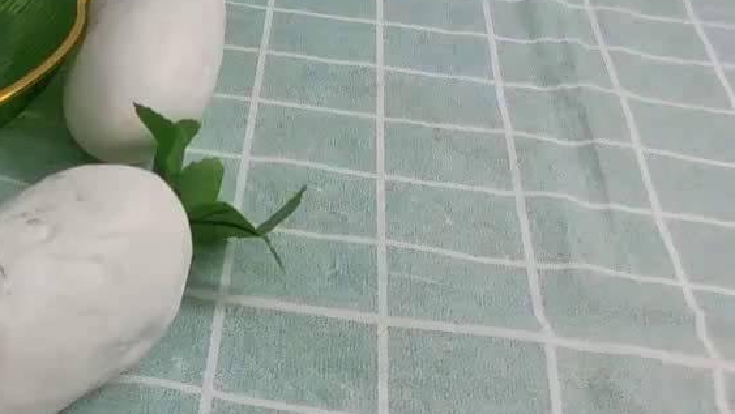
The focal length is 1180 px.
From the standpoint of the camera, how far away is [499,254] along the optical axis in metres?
0.39

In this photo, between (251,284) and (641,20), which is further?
(641,20)

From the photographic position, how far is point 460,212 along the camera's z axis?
0.41m

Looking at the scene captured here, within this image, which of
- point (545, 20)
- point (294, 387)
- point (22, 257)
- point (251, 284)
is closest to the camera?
point (22, 257)

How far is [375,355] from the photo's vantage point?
341mm

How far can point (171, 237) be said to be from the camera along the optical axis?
30.1 centimetres

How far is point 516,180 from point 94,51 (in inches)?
6.07

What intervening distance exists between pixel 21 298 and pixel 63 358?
0.061ft

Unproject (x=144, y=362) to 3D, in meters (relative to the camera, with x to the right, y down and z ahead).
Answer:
(-0.061, 0.043, 0.320)

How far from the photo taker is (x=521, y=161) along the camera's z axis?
0.44 meters

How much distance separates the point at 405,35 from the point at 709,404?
217 millimetres

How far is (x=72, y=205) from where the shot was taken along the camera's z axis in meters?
0.28

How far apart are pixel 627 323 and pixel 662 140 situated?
115 millimetres

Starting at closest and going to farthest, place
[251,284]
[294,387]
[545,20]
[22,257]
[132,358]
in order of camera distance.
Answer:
[22,257] < [132,358] < [294,387] < [251,284] < [545,20]

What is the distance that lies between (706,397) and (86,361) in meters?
0.18

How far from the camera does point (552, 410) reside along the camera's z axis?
335mm

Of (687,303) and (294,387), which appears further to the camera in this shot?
(687,303)

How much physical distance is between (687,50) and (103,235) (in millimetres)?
329

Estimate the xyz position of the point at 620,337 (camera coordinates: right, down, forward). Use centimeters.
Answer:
(7.4, 3.9, 36.6)

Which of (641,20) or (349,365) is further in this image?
(641,20)

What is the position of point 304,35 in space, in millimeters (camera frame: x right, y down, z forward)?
(-26, -71, 493)

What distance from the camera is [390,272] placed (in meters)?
0.37

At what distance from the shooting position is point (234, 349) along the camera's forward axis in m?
0.33
